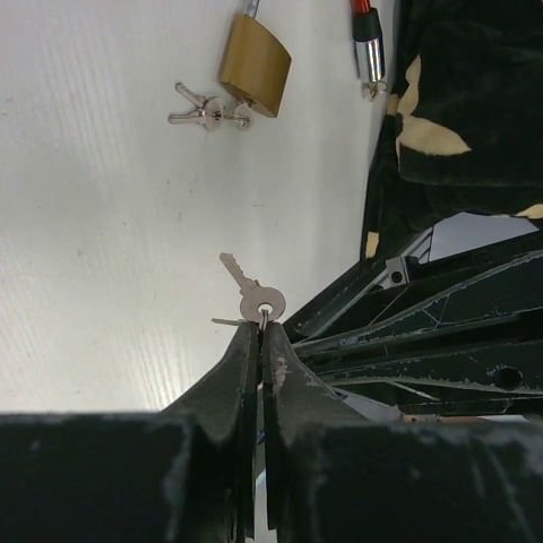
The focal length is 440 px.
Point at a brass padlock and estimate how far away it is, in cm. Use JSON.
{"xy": [256, 65], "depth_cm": 28.8}
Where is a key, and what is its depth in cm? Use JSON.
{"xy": [258, 296], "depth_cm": 14.7}
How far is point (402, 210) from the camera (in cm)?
55.7
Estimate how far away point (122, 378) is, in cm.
28.6
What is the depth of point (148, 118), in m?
0.250
